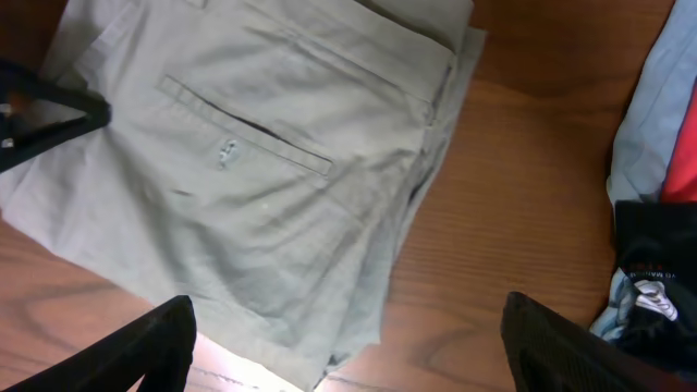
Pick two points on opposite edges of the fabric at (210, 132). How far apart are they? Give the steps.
True size ≈ 29.5 cm
Edge pixels: (46, 74), (417, 206)
Apparent size = √((417 - 46)² + (206 - 74)²) = 394 px
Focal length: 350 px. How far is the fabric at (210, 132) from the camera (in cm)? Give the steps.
Distance from the camera = focal length · true size / apparent size = 350 · 29.5 / 394 = 26.2 cm
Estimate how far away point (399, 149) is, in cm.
27.2
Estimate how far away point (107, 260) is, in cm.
27.6
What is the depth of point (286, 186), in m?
0.274
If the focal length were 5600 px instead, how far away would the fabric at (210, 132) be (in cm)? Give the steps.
Distance from the camera = focal length · true size / apparent size = 5600 · 29.5 / 394 = 419.3 cm
